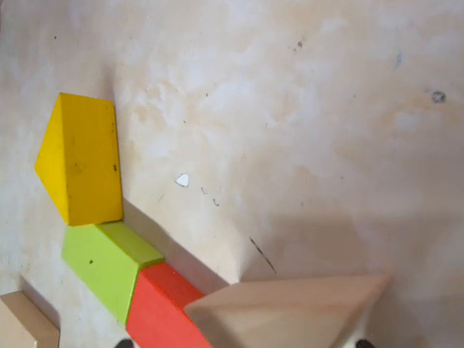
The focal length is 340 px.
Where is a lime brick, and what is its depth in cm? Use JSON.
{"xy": [110, 264], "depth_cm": 15.5}
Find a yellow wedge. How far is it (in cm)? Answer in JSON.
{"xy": [81, 159], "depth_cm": 16.0}
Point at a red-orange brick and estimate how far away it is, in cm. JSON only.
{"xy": [185, 345], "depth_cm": 12.7}
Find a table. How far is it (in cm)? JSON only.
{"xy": [435, 78], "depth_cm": 9.3}
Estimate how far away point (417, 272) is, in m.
0.095
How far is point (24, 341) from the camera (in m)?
0.211
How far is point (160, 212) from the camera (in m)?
0.158
